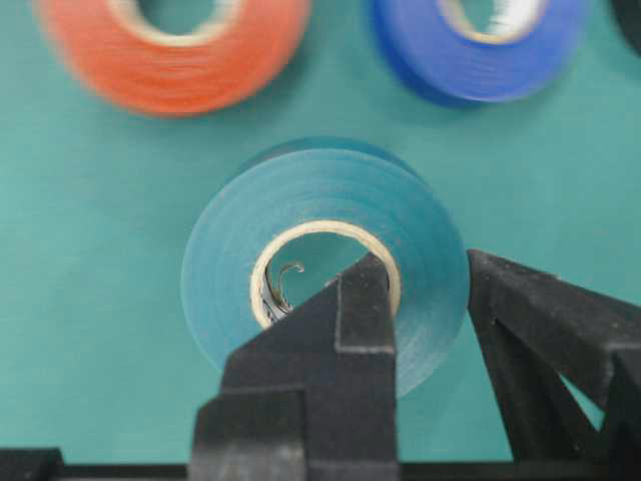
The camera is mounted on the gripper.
The picture puts pixel x=602, y=202 at a depth of 0.254 meters.
The distance from the camera to pixel x=542, y=116 comes out to 0.243 meters.
Seen from the camera, of pixel x=57, y=444 and pixel x=547, y=158 the further one is pixel x=547, y=158.
